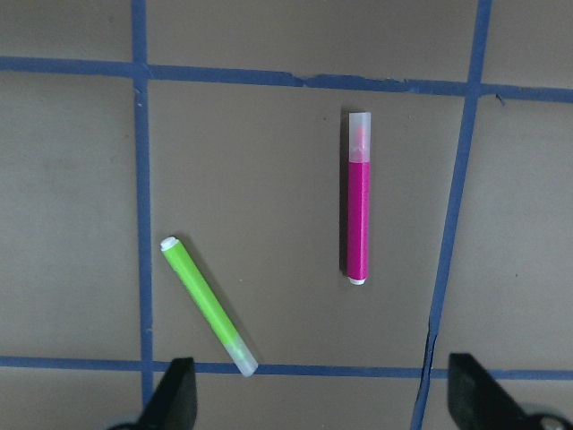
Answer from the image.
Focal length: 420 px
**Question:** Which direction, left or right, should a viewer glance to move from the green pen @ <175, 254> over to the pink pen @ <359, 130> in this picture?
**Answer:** Right

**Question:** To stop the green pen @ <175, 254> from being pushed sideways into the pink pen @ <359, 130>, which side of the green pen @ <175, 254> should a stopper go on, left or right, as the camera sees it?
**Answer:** Right

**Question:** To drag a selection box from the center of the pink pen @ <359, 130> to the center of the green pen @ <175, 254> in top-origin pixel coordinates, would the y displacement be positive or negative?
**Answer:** Positive

